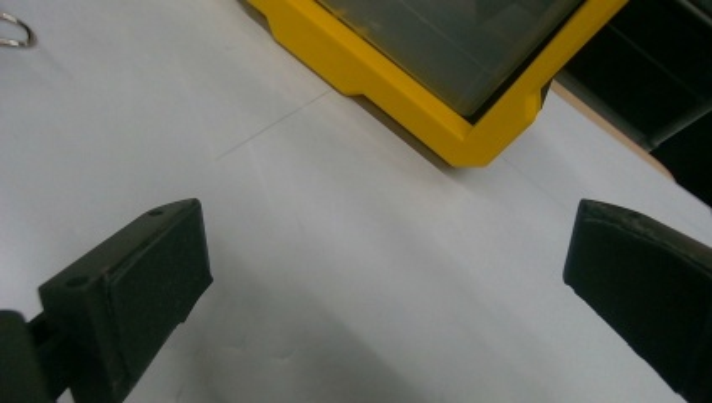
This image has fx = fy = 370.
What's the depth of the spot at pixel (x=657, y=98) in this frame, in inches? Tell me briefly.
Somewhere near 47.2 inches.
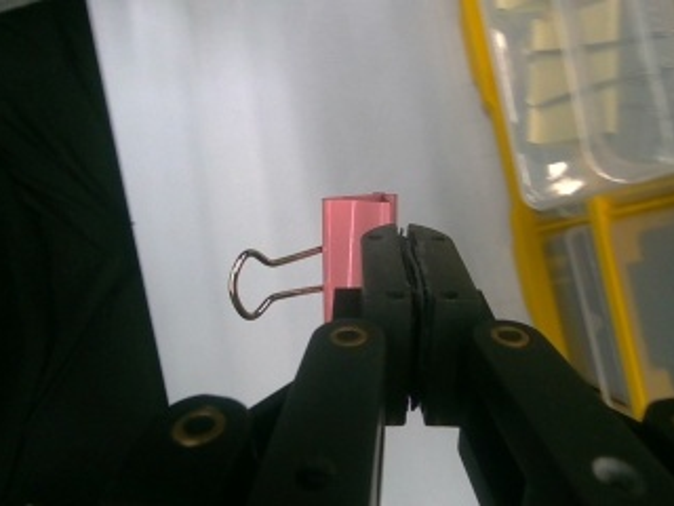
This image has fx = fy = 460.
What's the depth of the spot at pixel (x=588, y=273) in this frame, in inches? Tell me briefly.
Somewhere near 10.3 inches.
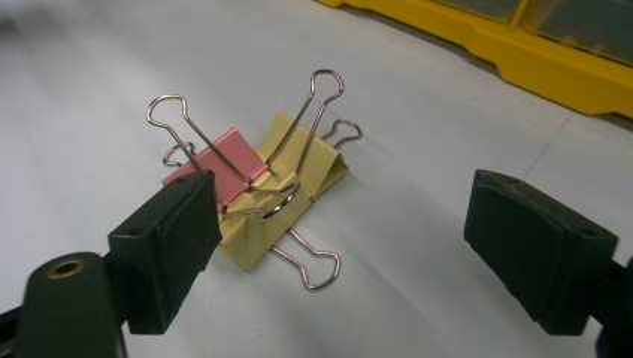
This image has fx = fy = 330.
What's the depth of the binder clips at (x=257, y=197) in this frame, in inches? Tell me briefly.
Somewhere near 5.8 inches.
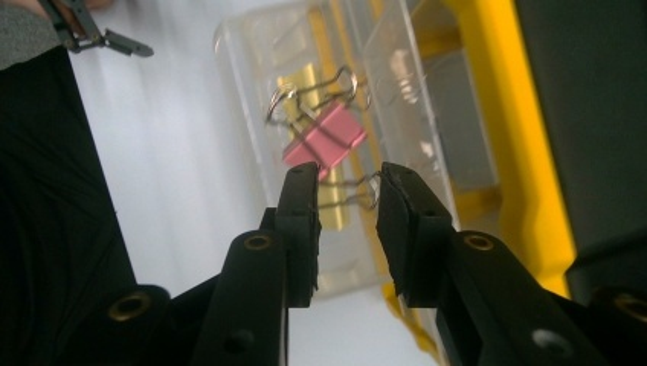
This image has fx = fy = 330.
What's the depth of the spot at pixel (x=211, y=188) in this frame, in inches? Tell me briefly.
Somewhere near 16.3 inches.
